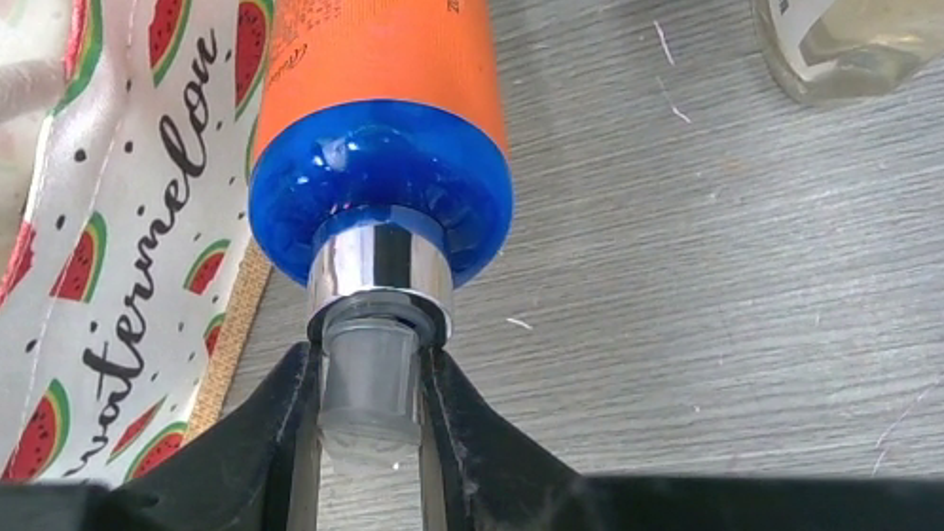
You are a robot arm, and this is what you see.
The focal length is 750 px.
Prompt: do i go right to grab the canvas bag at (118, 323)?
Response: Nope

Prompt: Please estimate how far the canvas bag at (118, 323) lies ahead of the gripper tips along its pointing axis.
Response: Roughly 5.3 cm

